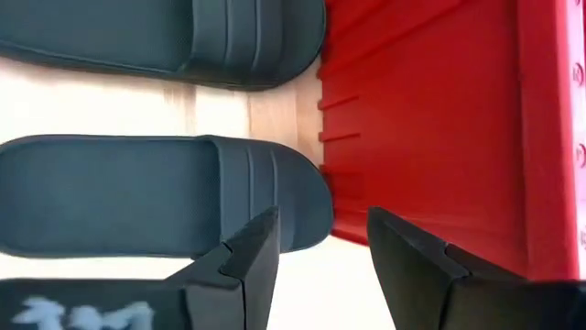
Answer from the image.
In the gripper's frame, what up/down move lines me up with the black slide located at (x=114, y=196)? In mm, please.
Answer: 36 mm down.
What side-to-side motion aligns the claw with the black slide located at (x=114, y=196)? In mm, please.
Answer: 136 mm to the left.
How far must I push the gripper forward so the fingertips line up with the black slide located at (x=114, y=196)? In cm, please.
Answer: About 8.8 cm.
